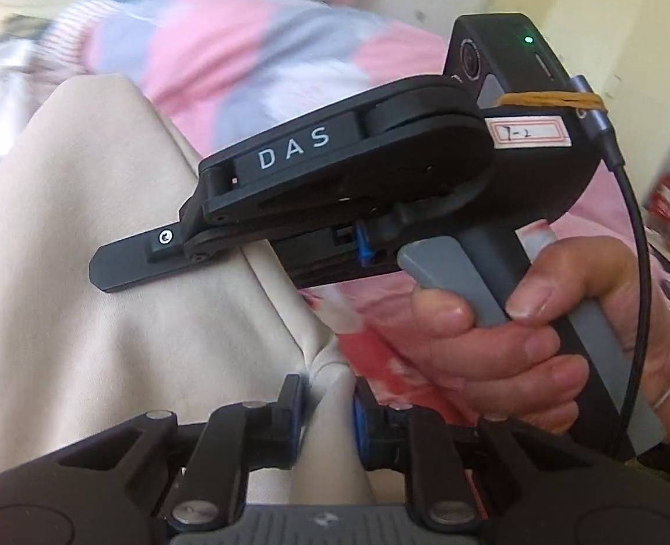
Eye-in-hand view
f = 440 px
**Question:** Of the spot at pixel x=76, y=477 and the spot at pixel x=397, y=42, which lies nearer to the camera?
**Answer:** the spot at pixel x=76, y=477

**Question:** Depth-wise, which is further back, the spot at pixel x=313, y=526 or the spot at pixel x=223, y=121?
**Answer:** the spot at pixel x=223, y=121

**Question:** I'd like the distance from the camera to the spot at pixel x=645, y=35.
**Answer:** ~1158 millimeters

